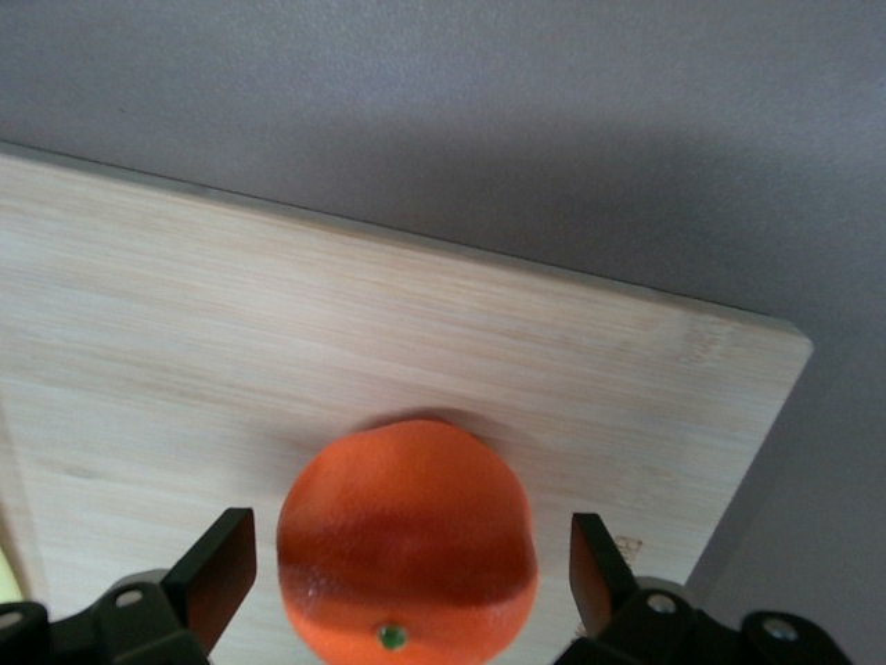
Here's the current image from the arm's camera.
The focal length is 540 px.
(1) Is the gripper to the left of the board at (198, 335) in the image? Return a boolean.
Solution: False
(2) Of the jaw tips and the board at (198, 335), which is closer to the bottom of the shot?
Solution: The jaw tips
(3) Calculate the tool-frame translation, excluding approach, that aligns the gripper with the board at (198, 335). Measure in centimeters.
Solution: left 6.7; up 6.3
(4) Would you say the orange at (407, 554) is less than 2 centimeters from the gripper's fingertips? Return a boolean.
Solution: False
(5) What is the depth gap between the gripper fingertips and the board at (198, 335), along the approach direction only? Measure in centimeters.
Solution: 0.7
